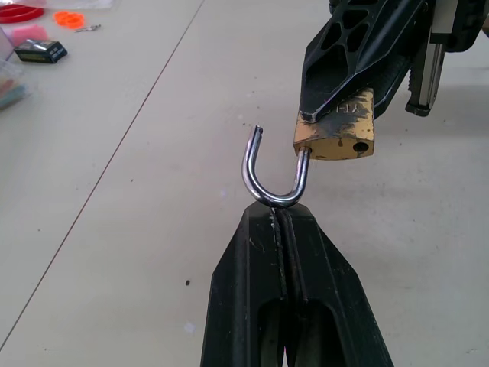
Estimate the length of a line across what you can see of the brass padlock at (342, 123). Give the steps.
Physical size ≈ 2.4 cm
Endpoints: (296, 125), (373, 123)
Size in the image = √((373 − 296)² + (125 − 123)²) = 77 px
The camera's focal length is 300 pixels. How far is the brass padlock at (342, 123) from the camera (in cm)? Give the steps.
Depth = focal length × physical size ÷ size in the image = 300 × 2.4 ÷ 77 = 9.4 cm
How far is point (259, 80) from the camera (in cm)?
32.4
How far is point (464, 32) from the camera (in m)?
0.108
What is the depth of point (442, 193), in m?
0.220
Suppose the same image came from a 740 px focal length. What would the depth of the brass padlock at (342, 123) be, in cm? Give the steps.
Depth = focal length × physical size ÷ size in the image = 740 × 2.4 ÷ 77 = 23.1 cm
